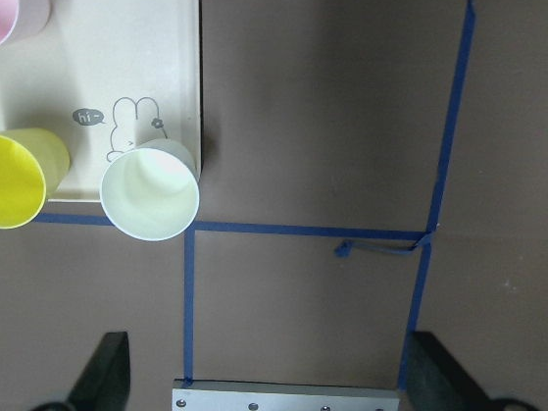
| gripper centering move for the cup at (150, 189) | 9.8cm to the left / 1.4cm up |
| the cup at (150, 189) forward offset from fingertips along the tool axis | 28.0cm |
